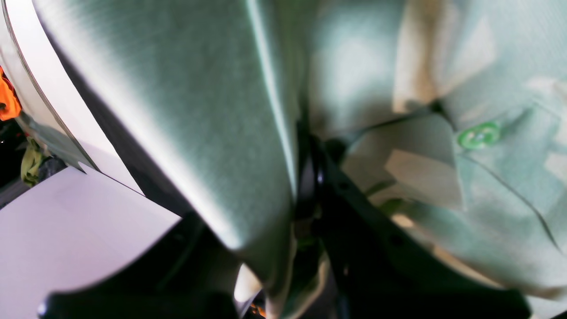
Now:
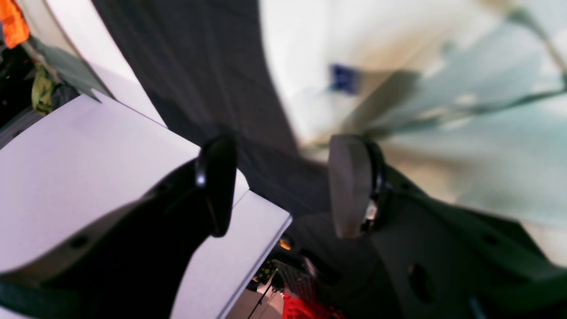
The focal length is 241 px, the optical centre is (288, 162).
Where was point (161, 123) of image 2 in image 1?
[140, 192]
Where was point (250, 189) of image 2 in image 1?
hidden
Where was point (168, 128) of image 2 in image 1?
[146, 197]
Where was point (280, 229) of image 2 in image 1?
[250, 295]
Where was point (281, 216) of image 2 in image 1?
[252, 281]
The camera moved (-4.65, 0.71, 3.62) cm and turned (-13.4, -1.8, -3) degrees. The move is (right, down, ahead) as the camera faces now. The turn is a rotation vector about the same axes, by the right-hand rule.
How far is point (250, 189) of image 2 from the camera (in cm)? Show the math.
In image 1: hidden, so can't triangulate
Estimated depth ≈ 47.8 cm
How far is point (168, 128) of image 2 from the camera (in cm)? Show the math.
In image 1: (146, 197)
Lens distortion: small
Without the rotation = (146, 197) rotated by (13.4, 1.8, 3) degrees = (156, 133)
Shift in x = 156 - 168 = -12 px
Pixels from centre = 156 - 288 = -132 px
Depth = (focal length · move right - pixels from centre · move ahead) / shift = (241 · (-4.65) - (-132) · 3.62) / (-12) = (-1120.65 - (-477.84)) / (-12) = -642.81 / (-12) = 53.6 cm
